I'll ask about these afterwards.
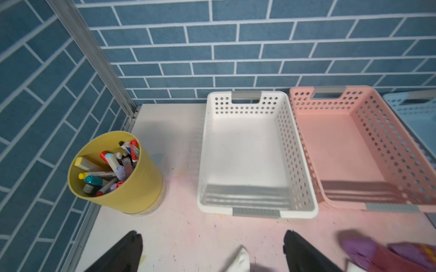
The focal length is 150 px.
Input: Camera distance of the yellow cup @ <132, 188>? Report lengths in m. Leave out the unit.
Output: 0.243
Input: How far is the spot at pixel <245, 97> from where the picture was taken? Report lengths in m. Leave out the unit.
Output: 0.422
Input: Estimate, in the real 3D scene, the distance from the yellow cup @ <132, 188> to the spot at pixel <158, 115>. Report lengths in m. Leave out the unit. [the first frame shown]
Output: 0.318
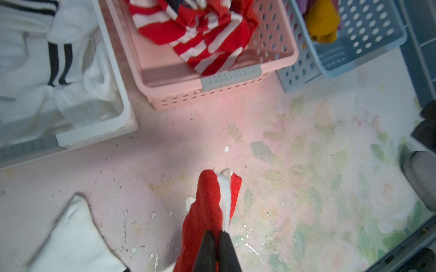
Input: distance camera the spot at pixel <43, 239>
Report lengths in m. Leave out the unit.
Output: 0.188
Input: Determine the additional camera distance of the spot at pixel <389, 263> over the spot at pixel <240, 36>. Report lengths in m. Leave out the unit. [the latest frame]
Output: 0.105
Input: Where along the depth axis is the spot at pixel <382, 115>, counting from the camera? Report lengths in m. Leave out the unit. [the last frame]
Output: 0.356
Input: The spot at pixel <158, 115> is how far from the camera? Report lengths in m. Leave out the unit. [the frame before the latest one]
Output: 0.512
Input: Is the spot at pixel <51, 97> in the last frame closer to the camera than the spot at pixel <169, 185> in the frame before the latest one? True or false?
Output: True
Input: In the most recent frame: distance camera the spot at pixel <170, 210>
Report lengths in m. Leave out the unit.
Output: 0.225
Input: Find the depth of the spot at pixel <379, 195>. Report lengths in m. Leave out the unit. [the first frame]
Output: 0.335
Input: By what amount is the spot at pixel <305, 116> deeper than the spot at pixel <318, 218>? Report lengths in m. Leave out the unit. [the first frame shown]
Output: 0.138
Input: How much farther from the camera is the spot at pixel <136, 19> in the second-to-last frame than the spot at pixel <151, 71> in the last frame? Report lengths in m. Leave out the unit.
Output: 0.127
